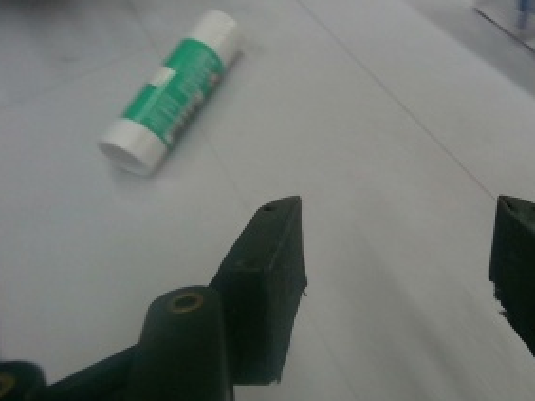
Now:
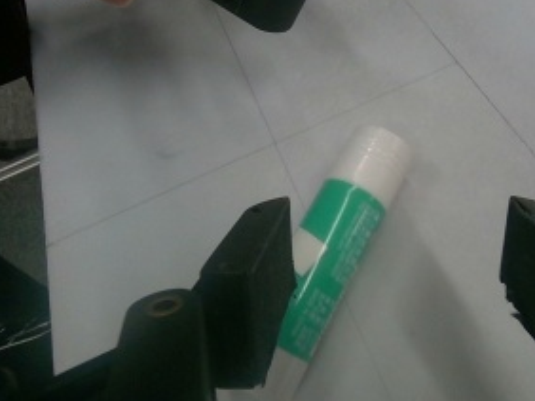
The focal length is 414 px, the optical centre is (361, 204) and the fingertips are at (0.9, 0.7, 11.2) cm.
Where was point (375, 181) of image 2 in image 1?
[213, 41]
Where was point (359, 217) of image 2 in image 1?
[200, 59]
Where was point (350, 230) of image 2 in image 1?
[193, 64]
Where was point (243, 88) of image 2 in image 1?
[131, 16]
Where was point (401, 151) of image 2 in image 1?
[235, 27]
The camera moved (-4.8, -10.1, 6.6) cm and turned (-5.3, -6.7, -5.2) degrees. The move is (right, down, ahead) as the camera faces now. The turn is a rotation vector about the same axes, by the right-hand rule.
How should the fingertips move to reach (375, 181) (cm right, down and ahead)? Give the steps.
Same point in image 1: (213, 41)
Lens distortion: small
Without the rotation = (213, 41) rotated by (5.3, 6.7, 5.2) degrees = (278, -10)
Disparity in y = -10 − 181 = -191 px
Pixels from centre = -10 − 204 = -214 px
Depth = (focal length × move down − pixels from centre × move ahead) ÷ disparity = (414 × (-10.1) − (-214) × 6.6) ÷ (-191) = (-4181.4 − (-1412.4)) ÷ (-191) = -2769 ÷ (-191) = 14.5 cm
Right of the camera = (x − centre x) × depth ÷ focal length = (375 − 361) × 14.5 ÷ 414 = 0.5 cm
Down from the camera = (y − centre y) × depth ÷ focal length = (181 − 204) × 14.5 ÷ 414 = -0.8 cm
From the fingertips = (right, down, depth) − fingertips = (0.5, -0.8, 14.5) − (0.9, 0.7, 11.2) = (-0.4, -1.5, 3.3) cm
Would the fingertips close on that exact spot? no
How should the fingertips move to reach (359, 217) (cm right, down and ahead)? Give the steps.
Same point in image 1: (200, 59)
Lens distortion: small
Without the rotation = (200, 59) rotated by (5.3, 6.7, 5.2) degrees = (264, 9)
Disparity in y = 9 − 217 = -208 px
Pixels from centre = 9 − 204 = -195 px
Depth = (focal length × move down − pixels from centre × move ahead) ÷ disparity = (414 × (-10.1) − (-195) × 6.6) ÷ (-208) = (-4181.4 − (-1287)) ÷ (-208) = -2894.4 ÷ (-208) = 13.9 cm
Right of the camera = (x − centre x) × depth ÷ focal length = (359 − 361) × 13.9 ÷ 414 = -0.1 cm
Down from the camera = (y − centre y) × depth ÷ focal length = (217 − 204) × 13.9 ÷ 414 = 0.4 cm
From the fingertips = (right, down, depth) − fingertips = (-0.1, 0.4, 13.9) − (0.9, 0.7, 11.2) = (-1.0, -0.3, 2.7) cm
Would the fingertips close on that exact spot? no
